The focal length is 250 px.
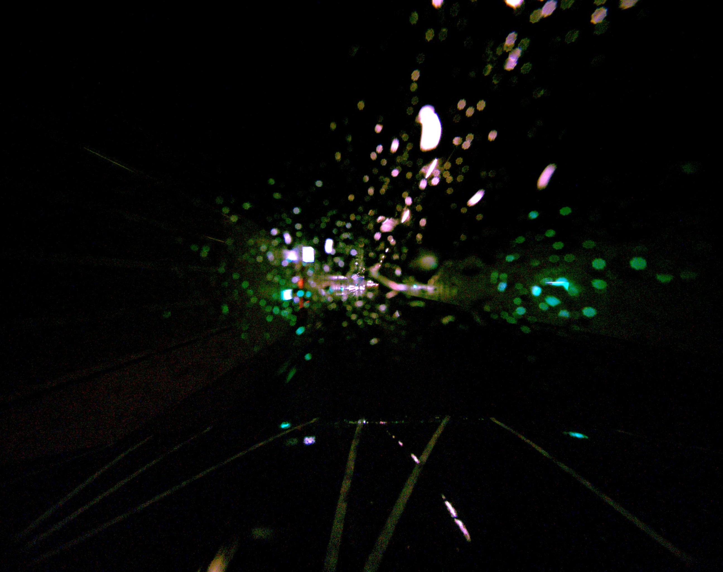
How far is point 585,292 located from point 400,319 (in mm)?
6584

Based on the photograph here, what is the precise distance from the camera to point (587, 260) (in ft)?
23.2

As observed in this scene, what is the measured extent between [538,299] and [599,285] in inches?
97.5

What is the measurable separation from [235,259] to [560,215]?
9373mm

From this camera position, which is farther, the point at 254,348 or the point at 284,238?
the point at 284,238

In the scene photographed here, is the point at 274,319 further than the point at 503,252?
No

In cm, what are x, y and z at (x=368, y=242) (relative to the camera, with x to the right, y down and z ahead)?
(44, -363, 1971)

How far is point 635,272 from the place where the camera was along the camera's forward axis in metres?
5.80

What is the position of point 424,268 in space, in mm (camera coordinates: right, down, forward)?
(6671, -2197, 27669)

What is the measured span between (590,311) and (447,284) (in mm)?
12619

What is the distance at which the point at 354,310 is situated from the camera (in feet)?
55.9

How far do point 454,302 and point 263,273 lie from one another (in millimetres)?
15019

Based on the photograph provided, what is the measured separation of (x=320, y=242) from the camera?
15.1 m

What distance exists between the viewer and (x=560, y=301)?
808 cm

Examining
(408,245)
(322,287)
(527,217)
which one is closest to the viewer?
(527,217)

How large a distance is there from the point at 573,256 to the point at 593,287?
1113 mm

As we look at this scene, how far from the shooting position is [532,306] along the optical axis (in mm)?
9509

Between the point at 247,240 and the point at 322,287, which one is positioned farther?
the point at 322,287

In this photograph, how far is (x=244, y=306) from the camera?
5.33 meters

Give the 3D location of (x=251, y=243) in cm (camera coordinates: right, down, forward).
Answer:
(-251, -102, 571)

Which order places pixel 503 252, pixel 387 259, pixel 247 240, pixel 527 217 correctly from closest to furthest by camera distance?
pixel 247 240 → pixel 527 217 → pixel 503 252 → pixel 387 259

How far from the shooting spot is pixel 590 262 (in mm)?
6967

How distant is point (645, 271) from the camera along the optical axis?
5583mm
